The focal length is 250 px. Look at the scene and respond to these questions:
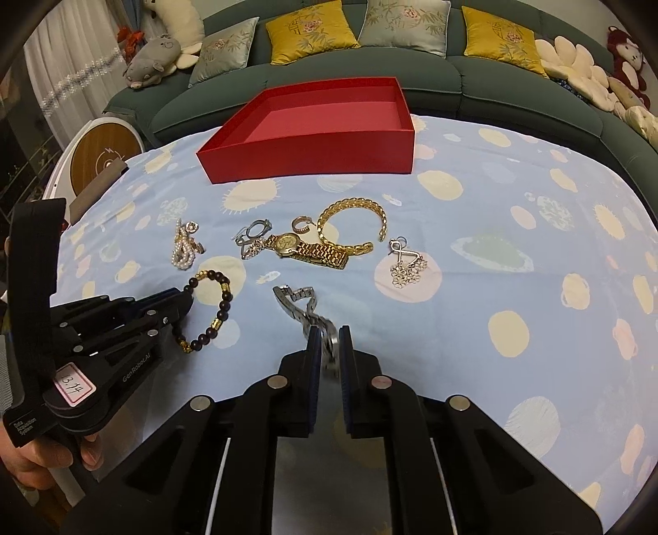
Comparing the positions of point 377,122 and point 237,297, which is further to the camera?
point 377,122

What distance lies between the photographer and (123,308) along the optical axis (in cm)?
14.1

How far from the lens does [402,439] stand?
5.0 centimetres

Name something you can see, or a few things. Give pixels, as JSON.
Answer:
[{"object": "silver watch", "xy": [324, 333]}]

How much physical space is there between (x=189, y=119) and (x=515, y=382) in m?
1.284

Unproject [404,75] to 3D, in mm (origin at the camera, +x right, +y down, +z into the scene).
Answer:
(249, -634, 635)

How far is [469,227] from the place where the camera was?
189mm

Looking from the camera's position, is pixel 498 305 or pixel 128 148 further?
pixel 128 148

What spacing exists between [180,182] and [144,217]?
75 mm

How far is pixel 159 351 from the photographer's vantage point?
11.7 cm

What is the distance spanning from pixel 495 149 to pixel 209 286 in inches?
14.43

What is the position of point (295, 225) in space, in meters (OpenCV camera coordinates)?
(-0.029, -0.036, 0.217)

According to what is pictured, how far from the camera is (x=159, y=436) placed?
0.045m

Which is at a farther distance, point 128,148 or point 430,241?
point 128,148

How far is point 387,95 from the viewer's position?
35.6 centimetres

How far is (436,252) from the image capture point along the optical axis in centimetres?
18.0

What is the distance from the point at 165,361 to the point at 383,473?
0.565 feet

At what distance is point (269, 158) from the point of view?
24.6cm
